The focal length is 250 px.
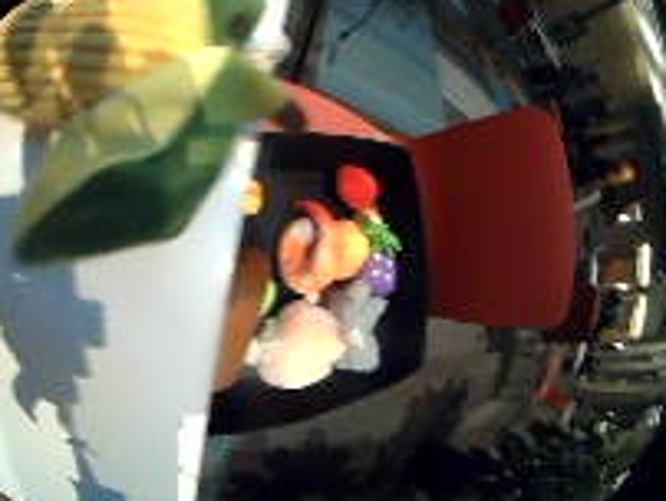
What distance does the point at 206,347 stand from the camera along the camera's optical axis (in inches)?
4.20

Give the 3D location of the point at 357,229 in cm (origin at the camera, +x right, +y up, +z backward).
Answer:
(3.9, 3.3, -39.6)

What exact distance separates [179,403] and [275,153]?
31.8 cm

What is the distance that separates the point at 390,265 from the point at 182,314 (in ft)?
1.184

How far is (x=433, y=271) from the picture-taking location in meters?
0.467

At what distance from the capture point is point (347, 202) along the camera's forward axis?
0.423m

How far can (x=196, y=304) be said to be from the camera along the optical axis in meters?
0.103

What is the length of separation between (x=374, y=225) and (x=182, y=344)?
0.339 m

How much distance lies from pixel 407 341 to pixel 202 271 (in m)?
0.394

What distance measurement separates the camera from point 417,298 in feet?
1.339

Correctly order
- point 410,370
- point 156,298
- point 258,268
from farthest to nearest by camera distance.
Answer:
1. point 410,370
2. point 258,268
3. point 156,298

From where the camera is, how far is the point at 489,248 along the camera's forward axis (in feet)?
1.263

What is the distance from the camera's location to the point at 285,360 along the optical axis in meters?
0.331

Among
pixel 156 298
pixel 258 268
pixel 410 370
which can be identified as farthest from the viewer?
pixel 410 370

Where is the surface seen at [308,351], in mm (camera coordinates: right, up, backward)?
(-29, -138, -334)

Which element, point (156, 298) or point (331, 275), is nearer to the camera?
point (156, 298)

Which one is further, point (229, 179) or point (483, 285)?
point (483, 285)

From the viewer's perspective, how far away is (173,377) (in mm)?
99

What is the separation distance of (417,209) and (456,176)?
0.364 feet

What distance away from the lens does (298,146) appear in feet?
1.062

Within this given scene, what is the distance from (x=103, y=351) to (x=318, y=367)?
297 millimetres

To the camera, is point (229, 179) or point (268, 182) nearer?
point (229, 179)

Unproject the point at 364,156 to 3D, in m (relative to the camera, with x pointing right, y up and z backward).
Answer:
(0.055, 0.149, -0.391)
